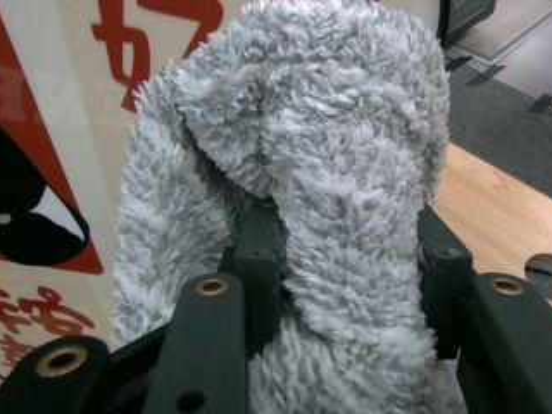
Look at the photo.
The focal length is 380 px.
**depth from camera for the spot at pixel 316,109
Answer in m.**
Approximately 0.08 m.

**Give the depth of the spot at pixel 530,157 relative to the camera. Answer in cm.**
Approximately 122 cm.

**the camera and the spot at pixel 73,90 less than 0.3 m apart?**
Yes.

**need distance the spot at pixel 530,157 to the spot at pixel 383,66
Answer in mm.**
Approximately 1430 mm.

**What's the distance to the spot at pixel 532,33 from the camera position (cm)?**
Approximately 165 cm.

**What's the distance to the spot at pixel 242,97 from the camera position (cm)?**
Approximately 9 cm.

